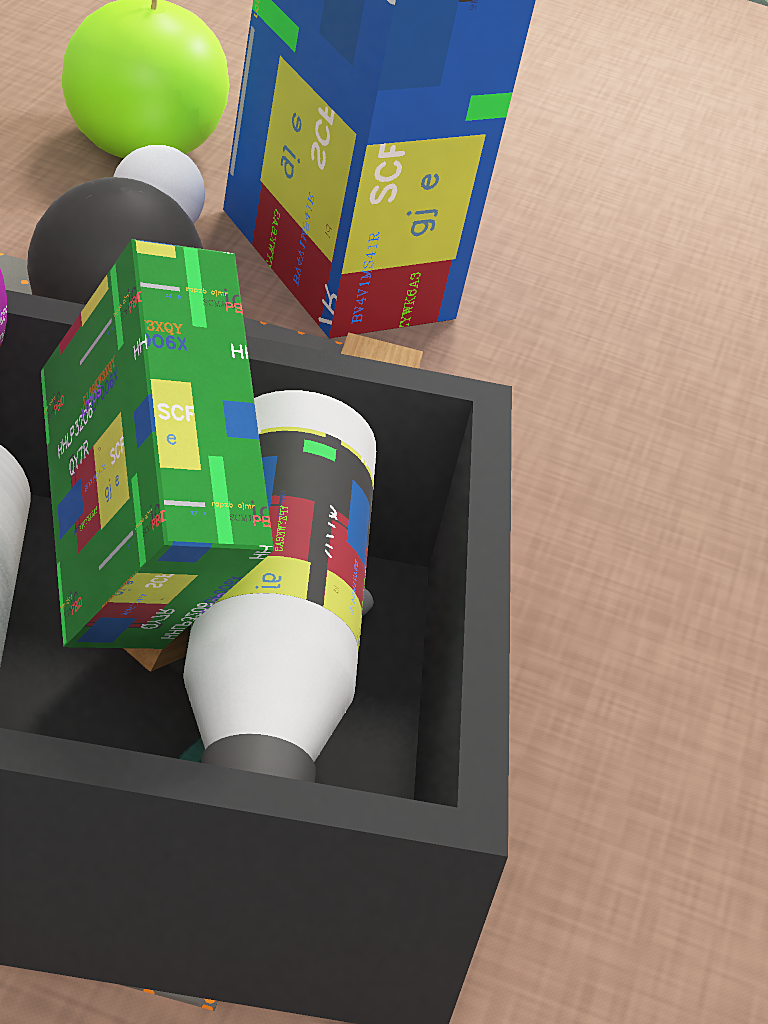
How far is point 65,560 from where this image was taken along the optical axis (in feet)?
1.58

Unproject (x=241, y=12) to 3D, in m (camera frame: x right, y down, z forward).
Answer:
(-0.077, -0.271, 0.946)

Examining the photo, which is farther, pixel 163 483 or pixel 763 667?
pixel 763 667

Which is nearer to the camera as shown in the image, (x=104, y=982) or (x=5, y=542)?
(x=104, y=982)

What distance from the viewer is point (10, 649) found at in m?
0.54

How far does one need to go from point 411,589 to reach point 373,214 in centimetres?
16.7

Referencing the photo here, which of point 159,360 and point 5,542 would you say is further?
point 5,542

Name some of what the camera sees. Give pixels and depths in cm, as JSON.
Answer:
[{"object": "bottle", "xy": [294, 601], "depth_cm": 46.3}]

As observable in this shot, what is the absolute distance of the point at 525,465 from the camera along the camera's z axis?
672 mm

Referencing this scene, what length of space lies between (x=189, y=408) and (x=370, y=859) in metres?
0.12

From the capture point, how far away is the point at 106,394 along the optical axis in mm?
460

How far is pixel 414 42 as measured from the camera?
0.64 m

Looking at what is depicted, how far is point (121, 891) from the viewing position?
1.423 feet

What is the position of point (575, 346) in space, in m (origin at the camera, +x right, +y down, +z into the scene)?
(0.082, -0.071, 0.745)

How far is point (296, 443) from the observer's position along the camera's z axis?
19.66 inches

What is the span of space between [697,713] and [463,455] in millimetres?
118

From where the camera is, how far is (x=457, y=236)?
713mm

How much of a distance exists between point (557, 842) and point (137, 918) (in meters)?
0.14
